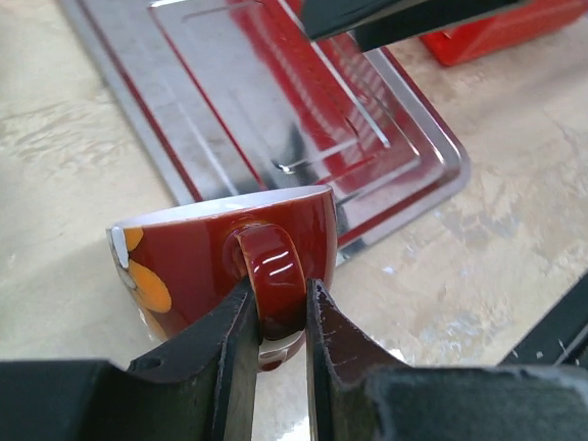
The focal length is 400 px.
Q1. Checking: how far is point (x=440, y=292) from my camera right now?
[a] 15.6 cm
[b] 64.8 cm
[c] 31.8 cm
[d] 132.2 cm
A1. c

